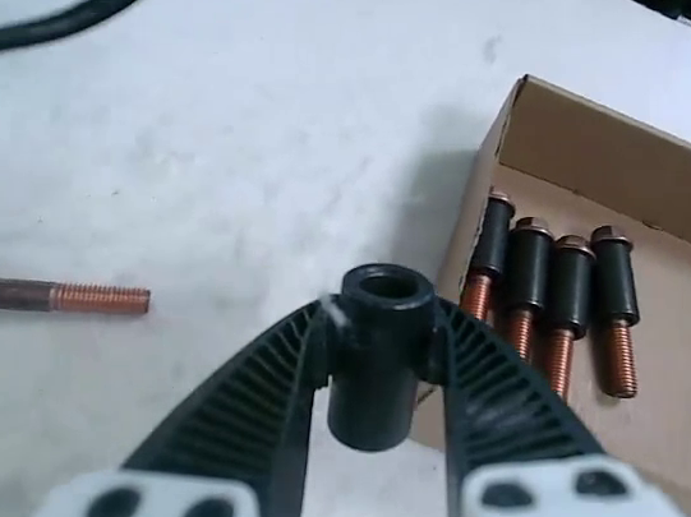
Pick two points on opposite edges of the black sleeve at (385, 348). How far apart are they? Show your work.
Physical span ≈ 4.3 cm
Endpoints: (383, 264), (389, 448)
Apparent span = √((389 - 383)² + (448 - 264)²) = 184 px
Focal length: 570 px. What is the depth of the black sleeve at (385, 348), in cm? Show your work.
Depth = focal length × physical span / apparent span = 570 × 4.3 / 184 = 13.3 cm
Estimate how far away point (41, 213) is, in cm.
21.1
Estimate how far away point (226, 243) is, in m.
0.222
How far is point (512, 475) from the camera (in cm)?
7.8
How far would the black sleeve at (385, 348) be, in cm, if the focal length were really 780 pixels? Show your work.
Depth = focal length × physical span / apparent span = 780 × 4.3 / 184 = 18.2 cm
